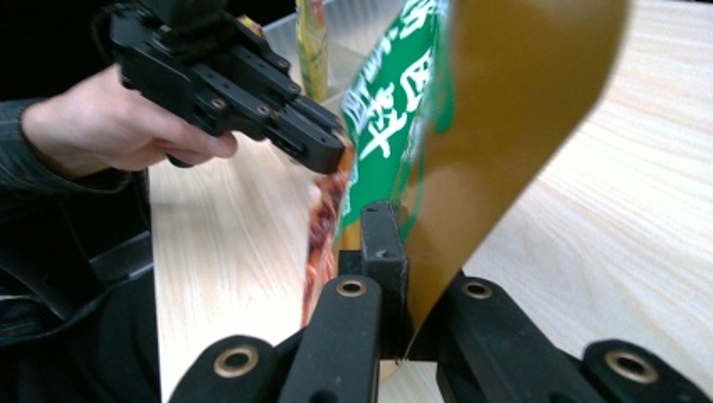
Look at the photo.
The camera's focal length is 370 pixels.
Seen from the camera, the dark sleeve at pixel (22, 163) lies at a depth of 24.1 cm.
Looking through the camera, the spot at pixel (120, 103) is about 20.8 cm away.
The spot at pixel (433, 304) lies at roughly 6.9 cm from the camera.
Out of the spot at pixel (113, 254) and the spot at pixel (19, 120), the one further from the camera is the spot at pixel (113, 254).
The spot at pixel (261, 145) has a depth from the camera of 40.7 cm.
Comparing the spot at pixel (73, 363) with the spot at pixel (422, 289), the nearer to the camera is the spot at pixel (422, 289).
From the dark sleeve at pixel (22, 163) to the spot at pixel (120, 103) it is 9.7 cm.
